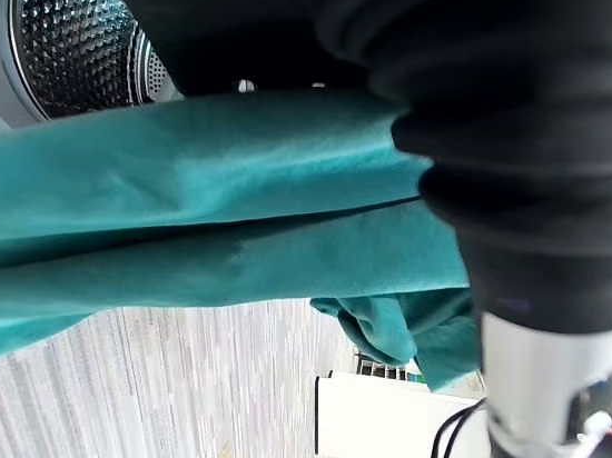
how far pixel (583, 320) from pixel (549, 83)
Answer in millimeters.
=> 55 millimeters
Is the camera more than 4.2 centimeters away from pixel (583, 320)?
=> yes
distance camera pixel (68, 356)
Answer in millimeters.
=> 846 millimeters
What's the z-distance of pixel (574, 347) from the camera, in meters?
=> 0.082 meters
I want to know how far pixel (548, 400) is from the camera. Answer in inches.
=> 3.8 inches
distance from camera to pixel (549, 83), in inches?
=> 2.3 inches
